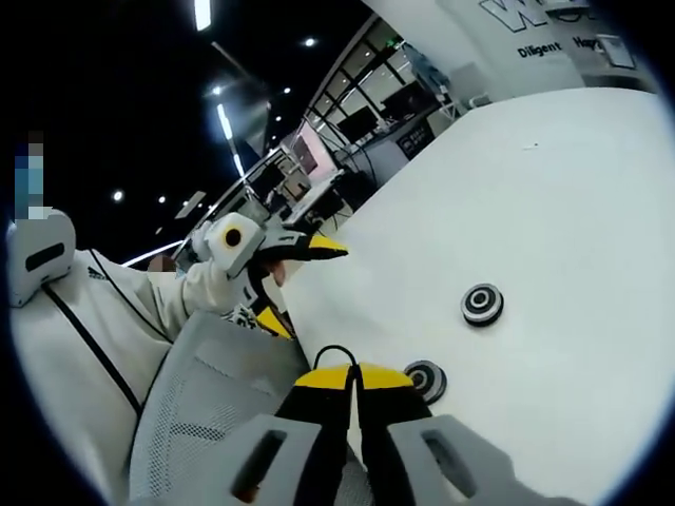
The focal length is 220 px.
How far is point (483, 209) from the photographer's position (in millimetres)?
297

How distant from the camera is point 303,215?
27.94 inches

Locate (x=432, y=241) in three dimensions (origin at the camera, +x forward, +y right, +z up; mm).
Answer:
(332, 134, 27)

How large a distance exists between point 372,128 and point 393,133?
78.0 centimetres

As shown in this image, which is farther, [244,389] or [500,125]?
[500,125]

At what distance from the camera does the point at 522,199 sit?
245 millimetres

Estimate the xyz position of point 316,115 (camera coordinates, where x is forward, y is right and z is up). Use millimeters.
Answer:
(4277, -691, 3260)

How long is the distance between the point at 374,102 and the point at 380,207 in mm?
4064

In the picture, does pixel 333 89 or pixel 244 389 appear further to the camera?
pixel 333 89

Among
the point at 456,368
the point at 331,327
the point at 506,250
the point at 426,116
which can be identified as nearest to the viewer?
the point at 456,368

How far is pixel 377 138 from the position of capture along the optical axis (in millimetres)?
2233

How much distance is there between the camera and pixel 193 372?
20.2 cm

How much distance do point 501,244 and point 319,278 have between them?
0.389 metres

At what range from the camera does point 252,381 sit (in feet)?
0.816

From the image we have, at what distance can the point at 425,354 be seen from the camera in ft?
0.669

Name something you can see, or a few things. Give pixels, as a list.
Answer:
- ring [332,351]

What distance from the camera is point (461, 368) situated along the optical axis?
0.544ft

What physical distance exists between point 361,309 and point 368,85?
4.414 metres
